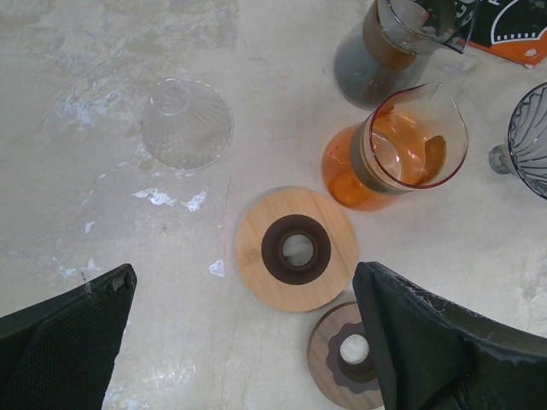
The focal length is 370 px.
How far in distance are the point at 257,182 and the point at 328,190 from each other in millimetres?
73

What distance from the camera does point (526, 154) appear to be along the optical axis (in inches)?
14.95

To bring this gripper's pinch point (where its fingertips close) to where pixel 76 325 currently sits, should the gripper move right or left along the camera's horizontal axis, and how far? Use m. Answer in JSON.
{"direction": "left", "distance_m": 0.047}

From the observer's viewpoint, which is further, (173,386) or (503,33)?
(503,33)

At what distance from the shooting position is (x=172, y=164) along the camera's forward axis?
1.217 ft

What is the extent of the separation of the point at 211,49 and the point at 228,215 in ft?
0.576

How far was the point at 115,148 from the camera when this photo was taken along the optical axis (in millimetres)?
368

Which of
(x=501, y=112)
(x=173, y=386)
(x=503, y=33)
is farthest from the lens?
(x=501, y=112)

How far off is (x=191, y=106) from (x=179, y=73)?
0.037 m

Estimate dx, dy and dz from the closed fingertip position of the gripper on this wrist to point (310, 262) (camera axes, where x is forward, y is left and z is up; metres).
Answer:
(0.209, -0.045, -0.030)

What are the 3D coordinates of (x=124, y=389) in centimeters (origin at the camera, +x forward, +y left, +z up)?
(35.0, 14.4, -17.8)

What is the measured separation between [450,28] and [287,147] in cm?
17.4

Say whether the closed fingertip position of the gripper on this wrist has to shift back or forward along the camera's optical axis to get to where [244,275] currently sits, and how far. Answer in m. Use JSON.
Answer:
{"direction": "forward", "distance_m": 0.207}

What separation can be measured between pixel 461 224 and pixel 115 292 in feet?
1.192

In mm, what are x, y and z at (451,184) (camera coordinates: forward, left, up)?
(390, -189, 22)

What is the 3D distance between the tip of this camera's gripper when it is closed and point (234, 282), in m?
0.225

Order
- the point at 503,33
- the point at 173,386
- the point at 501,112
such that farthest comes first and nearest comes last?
the point at 501,112 > the point at 503,33 > the point at 173,386

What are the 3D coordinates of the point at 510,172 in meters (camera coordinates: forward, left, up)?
(0.368, -0.238, 0.032)

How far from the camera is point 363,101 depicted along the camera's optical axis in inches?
15.06

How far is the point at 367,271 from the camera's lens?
0.468 feet

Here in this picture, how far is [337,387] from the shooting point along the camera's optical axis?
0.338 metres

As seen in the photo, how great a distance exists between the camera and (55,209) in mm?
359

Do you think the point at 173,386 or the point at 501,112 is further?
the point at 501,112

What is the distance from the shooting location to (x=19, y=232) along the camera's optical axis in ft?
1.164

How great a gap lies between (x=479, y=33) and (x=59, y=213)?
467 mm

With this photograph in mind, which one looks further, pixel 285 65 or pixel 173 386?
pixel 285 65

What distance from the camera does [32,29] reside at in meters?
0.373
